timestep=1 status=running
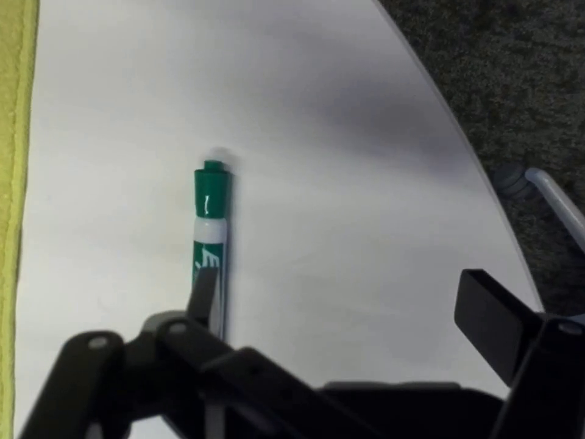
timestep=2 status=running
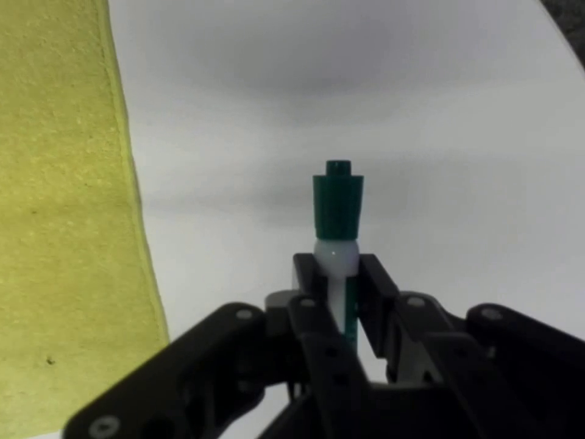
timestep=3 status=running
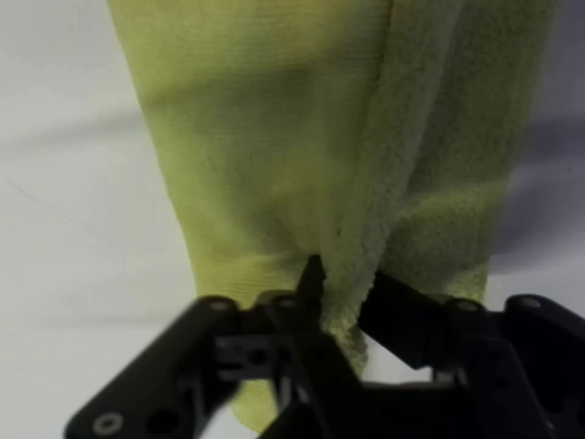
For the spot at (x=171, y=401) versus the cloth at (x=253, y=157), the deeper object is the cloth at (x=253, y=157).
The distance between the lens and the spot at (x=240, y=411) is 7.1 in.
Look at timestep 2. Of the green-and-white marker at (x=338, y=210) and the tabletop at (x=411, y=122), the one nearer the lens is the green-and-white marker.
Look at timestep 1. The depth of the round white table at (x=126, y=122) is 8.9 in.
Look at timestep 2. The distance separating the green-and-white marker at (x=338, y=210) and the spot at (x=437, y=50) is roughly 6.2 in.
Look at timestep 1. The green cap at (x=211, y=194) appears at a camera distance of 8.9 in.
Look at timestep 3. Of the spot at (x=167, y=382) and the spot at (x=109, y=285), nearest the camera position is the spot at (x=167, y=382).
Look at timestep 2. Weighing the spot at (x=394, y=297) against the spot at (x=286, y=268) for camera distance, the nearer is the spot at (x=394, y=297).
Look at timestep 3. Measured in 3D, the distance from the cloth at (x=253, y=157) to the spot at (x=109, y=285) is 4.0 in.
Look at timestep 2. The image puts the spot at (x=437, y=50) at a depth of 10.6 in.
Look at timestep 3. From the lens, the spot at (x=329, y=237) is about 5.9 in away.
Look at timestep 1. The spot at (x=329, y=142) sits 9.2 in from the camera.
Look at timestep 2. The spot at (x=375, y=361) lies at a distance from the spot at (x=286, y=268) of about 3.4 in.
